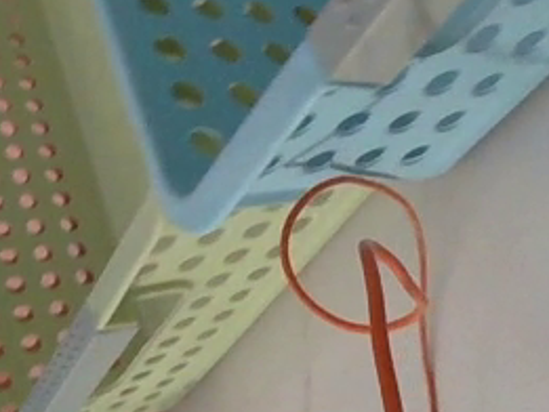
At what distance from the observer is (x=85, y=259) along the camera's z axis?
0.41 meters

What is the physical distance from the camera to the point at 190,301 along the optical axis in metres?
0.26

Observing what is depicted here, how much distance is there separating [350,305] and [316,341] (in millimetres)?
26

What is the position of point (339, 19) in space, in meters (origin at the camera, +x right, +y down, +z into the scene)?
(0.011, -0.030, 0.135)

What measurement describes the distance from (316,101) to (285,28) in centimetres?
9.6

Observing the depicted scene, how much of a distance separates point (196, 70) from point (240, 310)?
0.11 m

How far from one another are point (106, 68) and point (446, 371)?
0.25 m

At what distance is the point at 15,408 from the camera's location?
1.175 feet

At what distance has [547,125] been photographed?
200 millimetres

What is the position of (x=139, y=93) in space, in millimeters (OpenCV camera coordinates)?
(-31, -26, 201)

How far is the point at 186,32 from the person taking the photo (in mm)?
218

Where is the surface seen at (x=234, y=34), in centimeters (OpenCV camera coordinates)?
(-1.0, -4.6, 22.6)

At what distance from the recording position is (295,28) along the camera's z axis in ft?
0.78

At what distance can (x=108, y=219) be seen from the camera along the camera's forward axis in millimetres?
426

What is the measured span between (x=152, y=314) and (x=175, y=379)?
9.2 centimetres

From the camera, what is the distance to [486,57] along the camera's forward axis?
173mm

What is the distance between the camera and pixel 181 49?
8.50 inches
